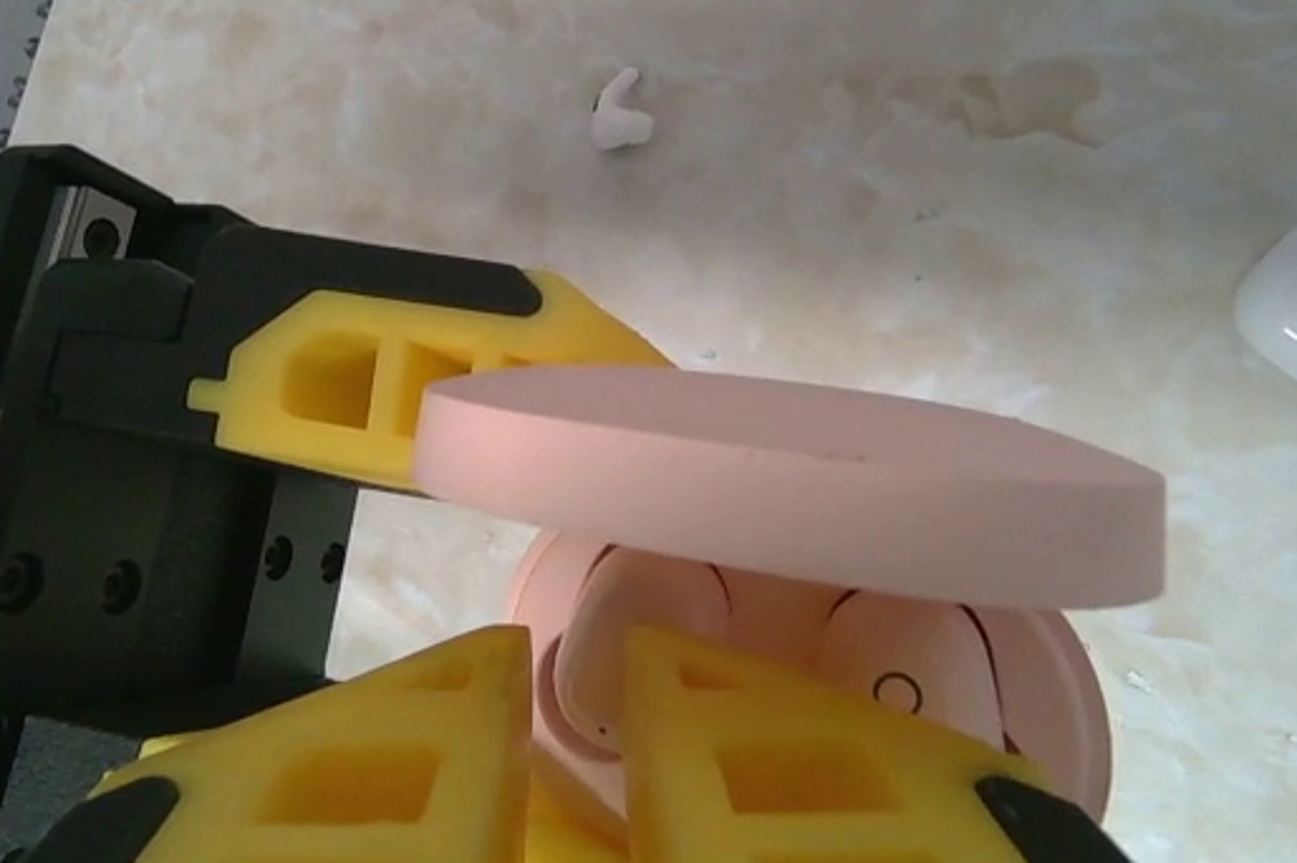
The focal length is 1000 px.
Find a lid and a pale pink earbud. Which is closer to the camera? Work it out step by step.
Lid: at (839, 488), depth: about 6.1 cm
Pale pink earbud: at (912, 654), depth: about 8.7 cm
Compare the depths: 6.1 < 8.7
Closer to the camera: lid
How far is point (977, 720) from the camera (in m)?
0.085
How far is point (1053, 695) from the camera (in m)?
0.086
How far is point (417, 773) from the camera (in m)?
0.070
